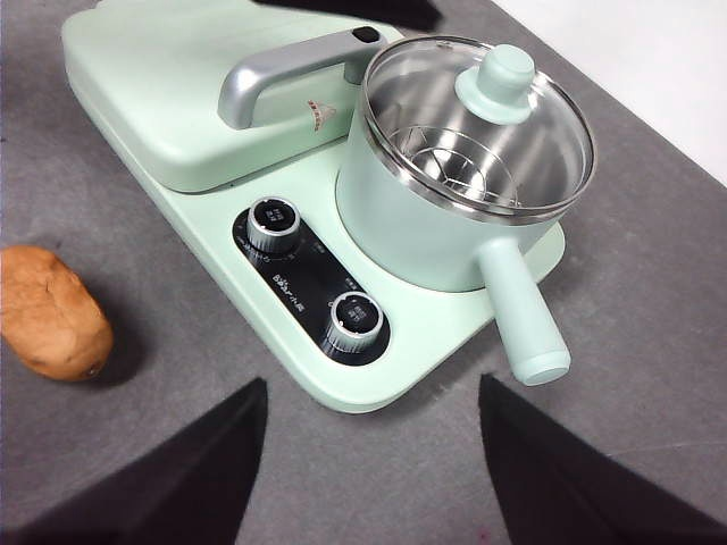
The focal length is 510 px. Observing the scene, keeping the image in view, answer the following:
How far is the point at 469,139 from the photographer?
377 millimetres

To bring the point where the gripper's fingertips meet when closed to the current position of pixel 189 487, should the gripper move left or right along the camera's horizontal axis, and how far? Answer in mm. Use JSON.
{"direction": "left", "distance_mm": 30}

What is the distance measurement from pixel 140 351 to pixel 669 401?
0.41 meters

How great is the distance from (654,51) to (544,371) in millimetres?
533

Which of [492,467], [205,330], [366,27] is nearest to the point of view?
[492,467]

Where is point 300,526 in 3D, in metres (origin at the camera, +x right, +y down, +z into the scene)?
(-0.043, 0.152, 0.305)

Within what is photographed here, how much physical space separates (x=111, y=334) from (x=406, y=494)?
20.8 cm

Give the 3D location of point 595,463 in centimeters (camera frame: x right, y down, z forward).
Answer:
(3.5, 3.1, 8.2)

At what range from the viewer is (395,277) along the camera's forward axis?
1.164 ft

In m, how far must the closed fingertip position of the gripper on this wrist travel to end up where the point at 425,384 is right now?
0.26

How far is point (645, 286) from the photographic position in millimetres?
493

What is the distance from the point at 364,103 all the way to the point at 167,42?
167 mm

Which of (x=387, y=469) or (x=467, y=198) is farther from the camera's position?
(x=387, y=469)

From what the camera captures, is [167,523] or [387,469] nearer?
[167,523]

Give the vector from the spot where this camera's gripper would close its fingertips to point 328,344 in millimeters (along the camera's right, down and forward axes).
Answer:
(-28, 16, 189)

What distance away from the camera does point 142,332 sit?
345mm

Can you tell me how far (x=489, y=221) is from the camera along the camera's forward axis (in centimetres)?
29.3

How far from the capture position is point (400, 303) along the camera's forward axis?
1.129ft

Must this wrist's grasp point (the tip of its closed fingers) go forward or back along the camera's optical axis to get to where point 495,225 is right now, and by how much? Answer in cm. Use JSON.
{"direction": "forward", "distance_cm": 17.2}

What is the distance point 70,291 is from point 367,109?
20.4 cm

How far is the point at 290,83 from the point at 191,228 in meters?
0.13

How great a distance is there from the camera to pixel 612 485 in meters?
0.08

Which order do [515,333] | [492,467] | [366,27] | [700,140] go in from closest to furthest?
[492,467] < [515,333] < [366,27] < [700,140]

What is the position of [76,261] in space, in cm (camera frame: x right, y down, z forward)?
(-20.7, -0.6, 36.0)

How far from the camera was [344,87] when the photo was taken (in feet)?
1.29

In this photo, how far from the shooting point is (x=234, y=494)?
0.10 meters

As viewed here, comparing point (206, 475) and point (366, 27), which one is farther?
point (366, 27)
